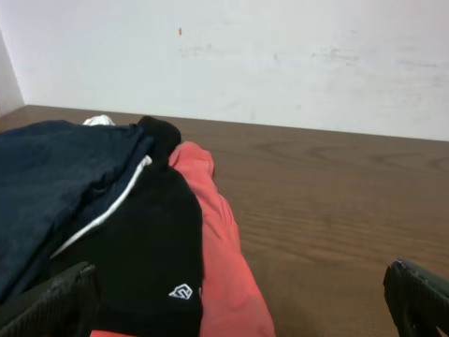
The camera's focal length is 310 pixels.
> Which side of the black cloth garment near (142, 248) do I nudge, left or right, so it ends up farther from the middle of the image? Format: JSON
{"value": "right"}
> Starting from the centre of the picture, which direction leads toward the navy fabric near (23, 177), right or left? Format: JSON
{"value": "left"}
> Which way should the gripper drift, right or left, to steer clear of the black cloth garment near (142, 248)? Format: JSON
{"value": "right"}
